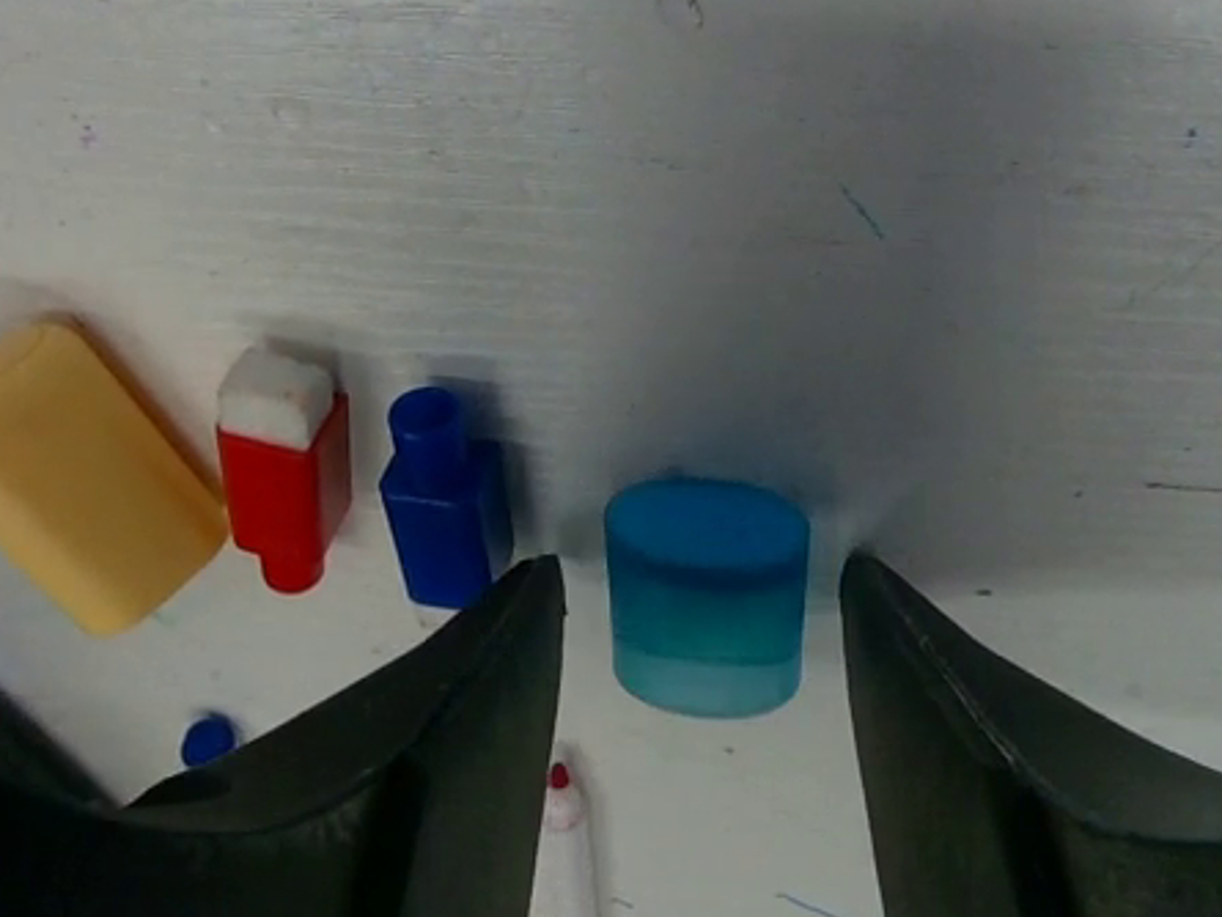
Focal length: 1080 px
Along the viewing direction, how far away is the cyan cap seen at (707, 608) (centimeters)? 13.6 cm.
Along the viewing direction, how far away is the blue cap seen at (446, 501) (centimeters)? 13.4 cm.
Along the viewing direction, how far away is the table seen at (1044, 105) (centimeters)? 10.0 cm.
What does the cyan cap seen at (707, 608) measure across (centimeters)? 2.5 cm.
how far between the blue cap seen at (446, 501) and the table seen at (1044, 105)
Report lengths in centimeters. 8.3 cm.
